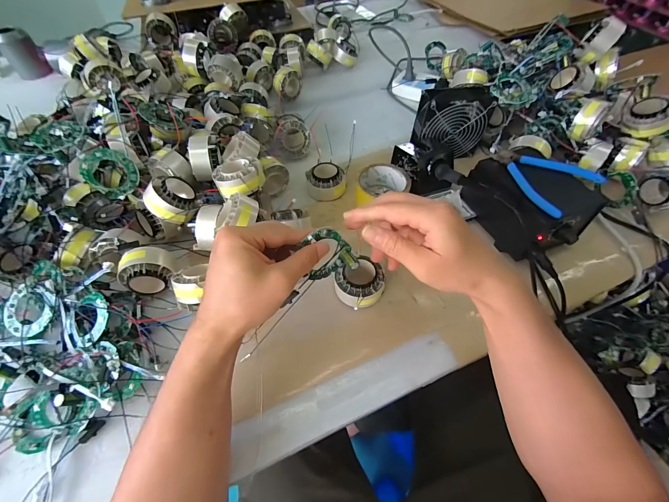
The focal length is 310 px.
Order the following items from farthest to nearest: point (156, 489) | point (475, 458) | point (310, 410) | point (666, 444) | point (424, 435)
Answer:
point (666, 444)
point (424, 435)
point (475, 458)
point (310, 410)
point (156, 489)

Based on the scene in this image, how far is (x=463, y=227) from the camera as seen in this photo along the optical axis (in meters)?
0.271

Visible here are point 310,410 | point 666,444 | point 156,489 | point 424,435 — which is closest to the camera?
point 156,489

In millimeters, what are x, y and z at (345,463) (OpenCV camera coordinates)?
(16, 318, 458)

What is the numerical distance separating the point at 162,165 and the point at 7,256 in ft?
0.789

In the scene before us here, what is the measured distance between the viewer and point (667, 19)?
3.106 feet

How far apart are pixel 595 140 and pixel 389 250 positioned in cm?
48.6

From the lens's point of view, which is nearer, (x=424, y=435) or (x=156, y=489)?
(x=156, y=489)

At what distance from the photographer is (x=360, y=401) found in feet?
1.138

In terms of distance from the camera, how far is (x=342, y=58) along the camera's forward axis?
80.8 centimetres

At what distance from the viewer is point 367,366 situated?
367 millimetres

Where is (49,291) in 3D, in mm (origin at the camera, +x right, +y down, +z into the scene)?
(-352, 50, 378)

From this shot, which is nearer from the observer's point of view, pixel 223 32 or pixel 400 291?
pixel 400 291

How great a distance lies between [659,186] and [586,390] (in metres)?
0.443

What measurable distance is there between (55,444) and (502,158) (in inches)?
25.02

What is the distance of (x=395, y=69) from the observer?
810 mm

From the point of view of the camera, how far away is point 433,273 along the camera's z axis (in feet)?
0.891

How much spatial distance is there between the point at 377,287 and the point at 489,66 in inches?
22.64

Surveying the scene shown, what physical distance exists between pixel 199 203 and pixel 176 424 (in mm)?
290

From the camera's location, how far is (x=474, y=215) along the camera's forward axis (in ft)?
1.578

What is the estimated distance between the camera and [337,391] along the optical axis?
1.146 feet

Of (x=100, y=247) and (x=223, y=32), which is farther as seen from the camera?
(x=223, y=32)

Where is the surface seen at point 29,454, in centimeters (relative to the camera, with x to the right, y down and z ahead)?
(-31.6, 21.1, 31.8)
